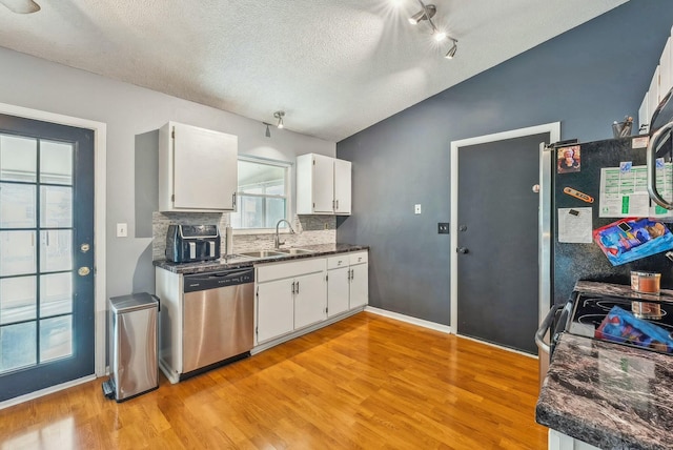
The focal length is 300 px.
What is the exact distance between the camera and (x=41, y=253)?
2150 mm

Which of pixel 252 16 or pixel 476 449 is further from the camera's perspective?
pixel 252 16

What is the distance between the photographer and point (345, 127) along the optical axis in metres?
3.97

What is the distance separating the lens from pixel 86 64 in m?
2.24

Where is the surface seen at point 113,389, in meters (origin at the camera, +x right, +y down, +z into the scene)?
(-1.59, 1.17, 2.15)

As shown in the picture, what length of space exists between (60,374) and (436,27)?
380 cm

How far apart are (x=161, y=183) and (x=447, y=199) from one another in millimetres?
2834

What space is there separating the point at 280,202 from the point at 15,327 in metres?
2.52

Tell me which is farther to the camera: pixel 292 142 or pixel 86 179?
pixel 292 142

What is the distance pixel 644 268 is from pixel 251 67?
114 inches

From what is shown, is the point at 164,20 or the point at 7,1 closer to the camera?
the point at 7,1

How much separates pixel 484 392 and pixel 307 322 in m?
1.73

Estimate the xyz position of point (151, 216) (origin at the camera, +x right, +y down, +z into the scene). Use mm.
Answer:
(-1626, -79, 2662)

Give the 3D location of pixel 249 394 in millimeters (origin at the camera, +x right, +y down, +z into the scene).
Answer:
(-625, 1223, 2176)

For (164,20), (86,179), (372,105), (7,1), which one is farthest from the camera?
(372,105)

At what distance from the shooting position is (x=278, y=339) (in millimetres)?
3033

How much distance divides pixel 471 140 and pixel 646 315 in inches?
94.7

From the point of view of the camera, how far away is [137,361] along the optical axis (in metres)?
2.14

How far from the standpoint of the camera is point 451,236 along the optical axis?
10.7 ft

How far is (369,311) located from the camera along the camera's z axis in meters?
4.07

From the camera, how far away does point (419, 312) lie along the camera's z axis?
140 inches

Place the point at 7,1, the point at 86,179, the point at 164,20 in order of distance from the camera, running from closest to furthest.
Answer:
the point at 7,1 < the point at 164,20 < the point at 86,179

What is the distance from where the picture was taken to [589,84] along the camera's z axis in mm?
2508
